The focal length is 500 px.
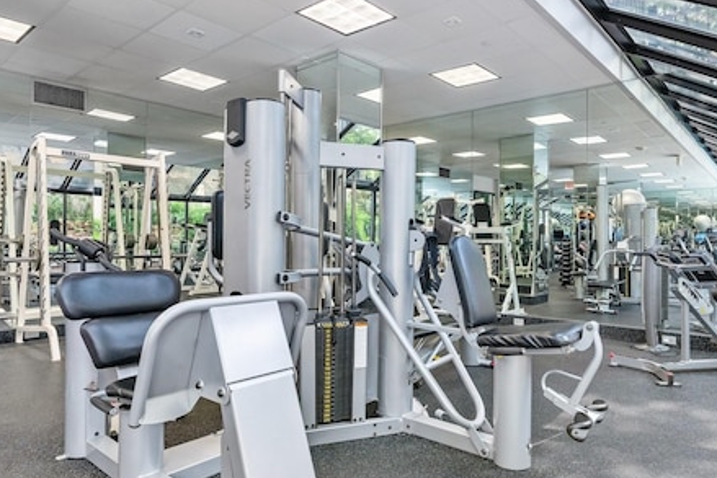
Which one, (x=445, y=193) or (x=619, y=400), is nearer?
(x=619, y=400)

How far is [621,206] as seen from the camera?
25.6 ft

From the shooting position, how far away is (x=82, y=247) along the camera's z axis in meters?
2.49

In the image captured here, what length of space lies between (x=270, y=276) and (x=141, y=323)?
0.56 meters

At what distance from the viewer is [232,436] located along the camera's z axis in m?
1.41

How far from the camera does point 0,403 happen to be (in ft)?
11.4

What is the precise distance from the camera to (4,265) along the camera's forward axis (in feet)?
20.4

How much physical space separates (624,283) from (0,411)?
25.0ft

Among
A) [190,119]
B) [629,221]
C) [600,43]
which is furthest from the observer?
[190,119]

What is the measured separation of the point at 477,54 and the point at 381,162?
132 inches

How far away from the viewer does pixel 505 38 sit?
5043 millimetres

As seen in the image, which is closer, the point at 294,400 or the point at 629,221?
the point at 294,400

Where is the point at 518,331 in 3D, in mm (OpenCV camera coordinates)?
(752, 436, 2309)

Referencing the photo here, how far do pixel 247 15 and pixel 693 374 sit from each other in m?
4.99

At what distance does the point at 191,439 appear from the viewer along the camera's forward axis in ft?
9.11

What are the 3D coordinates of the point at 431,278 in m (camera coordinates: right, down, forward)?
(0.54, 0.29, 3.65)

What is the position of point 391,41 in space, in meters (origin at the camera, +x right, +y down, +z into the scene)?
(0.36, -2.09, 5.29)

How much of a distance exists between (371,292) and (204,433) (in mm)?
1243

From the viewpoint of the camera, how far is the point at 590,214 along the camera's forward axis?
770cm

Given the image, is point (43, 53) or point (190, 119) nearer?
point (43, 53)

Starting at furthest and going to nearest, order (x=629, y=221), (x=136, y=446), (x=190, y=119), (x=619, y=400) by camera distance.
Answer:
(x=190, y=119)
(x=629, y=221)
(x=619, y=400)
(x=136, y=446)

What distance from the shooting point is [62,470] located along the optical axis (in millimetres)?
2438

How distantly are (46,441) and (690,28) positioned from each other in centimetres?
561
